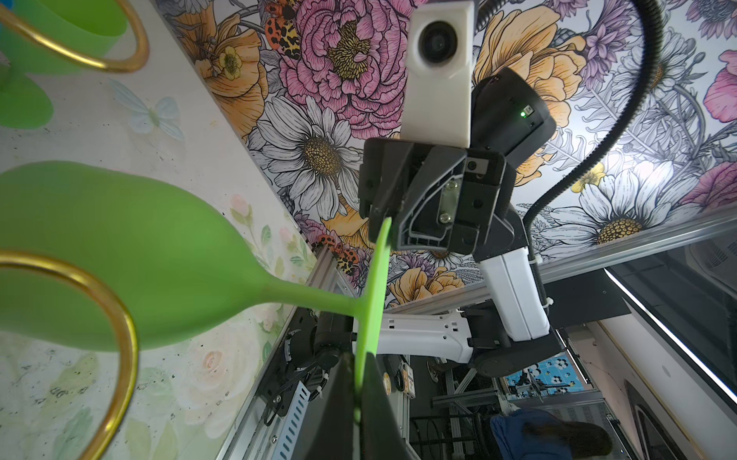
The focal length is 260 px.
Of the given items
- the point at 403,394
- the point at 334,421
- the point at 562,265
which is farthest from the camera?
the point at 403,394

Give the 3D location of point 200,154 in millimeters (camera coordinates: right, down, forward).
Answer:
(-315, -132, 474)

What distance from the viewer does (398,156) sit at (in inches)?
6.52

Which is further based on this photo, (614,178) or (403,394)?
(403,394)

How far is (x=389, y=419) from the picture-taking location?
0.066 m

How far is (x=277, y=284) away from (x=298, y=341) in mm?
433

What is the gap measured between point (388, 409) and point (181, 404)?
385 millimetres

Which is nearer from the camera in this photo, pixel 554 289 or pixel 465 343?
pixel 465 343

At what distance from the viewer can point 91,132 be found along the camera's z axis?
0.328m

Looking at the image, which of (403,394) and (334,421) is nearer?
(334,421)

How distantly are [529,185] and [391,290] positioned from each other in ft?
1.493

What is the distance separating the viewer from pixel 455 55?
0.150 m

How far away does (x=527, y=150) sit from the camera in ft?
0.785

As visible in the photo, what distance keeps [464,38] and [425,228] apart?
0.104 metres

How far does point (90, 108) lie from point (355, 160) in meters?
0.472

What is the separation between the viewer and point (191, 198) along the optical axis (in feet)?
0.339

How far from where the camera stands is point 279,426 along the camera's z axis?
1.434 feet

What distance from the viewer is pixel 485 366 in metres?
0.410

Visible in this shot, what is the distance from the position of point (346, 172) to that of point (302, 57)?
0.260 metres

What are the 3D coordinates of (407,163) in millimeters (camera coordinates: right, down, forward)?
(25, -41, 168)

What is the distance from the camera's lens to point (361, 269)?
2.634 ft

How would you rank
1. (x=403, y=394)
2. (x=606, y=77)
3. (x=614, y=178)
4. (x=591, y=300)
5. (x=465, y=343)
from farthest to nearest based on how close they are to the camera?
(x=403, y=394) → (x=591, y=300) → (x=614, y=178) → (x=606, y=77) → (x=465, y=343)

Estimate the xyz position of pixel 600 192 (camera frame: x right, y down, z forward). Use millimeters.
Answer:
(524, -80, 614)
